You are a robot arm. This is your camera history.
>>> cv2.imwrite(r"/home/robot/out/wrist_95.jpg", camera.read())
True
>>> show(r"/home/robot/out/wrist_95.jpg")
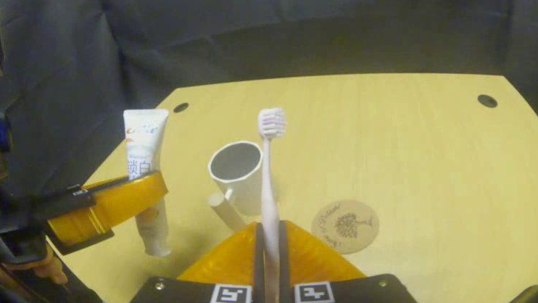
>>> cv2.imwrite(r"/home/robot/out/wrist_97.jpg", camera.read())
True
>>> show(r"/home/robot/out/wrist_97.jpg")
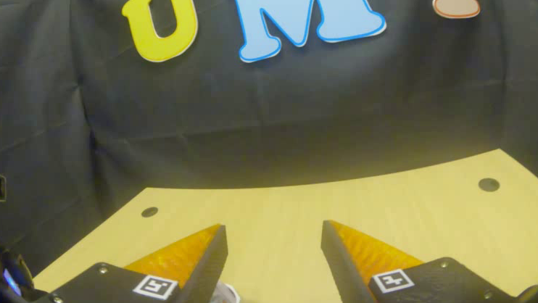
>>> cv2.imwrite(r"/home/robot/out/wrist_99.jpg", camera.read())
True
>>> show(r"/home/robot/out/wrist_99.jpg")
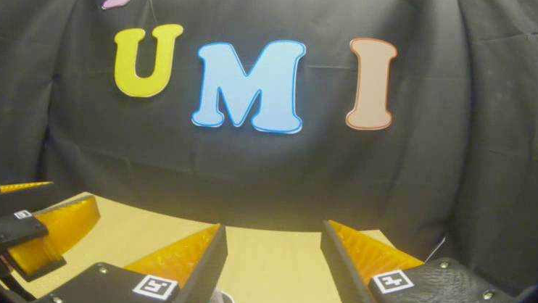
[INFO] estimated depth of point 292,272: 51.8 cm.
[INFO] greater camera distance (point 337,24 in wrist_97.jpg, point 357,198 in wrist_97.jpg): Point 357,198 in wrist_97.jpg.
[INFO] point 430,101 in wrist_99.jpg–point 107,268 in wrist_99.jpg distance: 79.9 cm.
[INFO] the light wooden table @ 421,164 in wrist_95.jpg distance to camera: 33.3 cm.
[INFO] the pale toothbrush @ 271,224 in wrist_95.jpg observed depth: 14.3 cm.
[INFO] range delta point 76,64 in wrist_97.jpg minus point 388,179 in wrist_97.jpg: 18.9 cm.
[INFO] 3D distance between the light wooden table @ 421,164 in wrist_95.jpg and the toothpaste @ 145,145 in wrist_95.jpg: 39.8 cm.
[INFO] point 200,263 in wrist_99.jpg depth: 10.1 cm.
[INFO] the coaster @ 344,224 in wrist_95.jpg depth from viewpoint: 29.6 cm.
